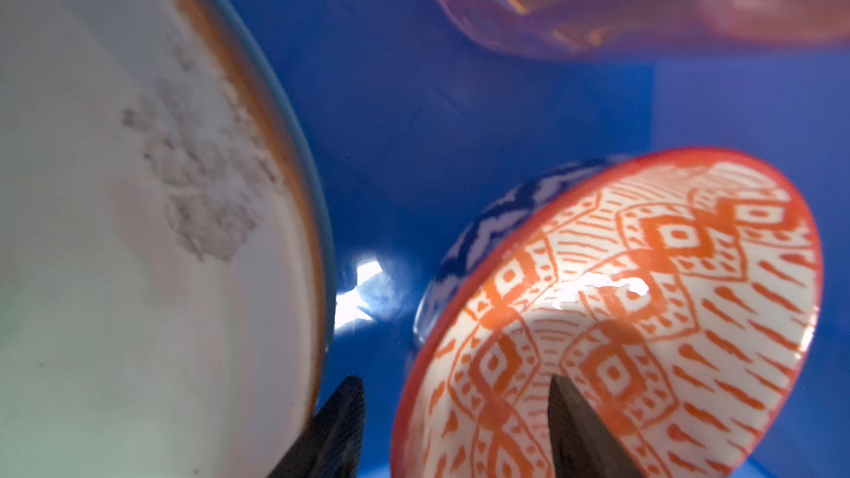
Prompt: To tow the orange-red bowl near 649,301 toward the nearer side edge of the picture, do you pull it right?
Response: yes

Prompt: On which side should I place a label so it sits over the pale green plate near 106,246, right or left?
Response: left

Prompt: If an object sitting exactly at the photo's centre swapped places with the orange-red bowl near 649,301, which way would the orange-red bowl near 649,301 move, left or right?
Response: left

